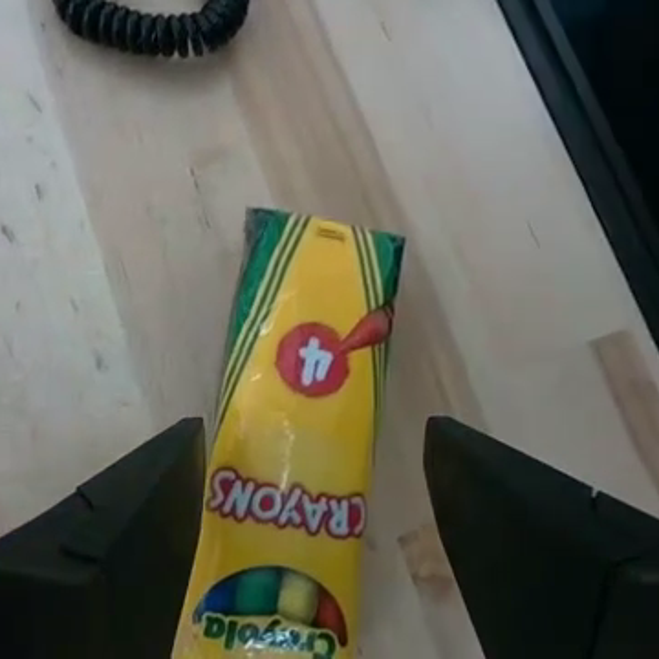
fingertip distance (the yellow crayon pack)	0.2 inches
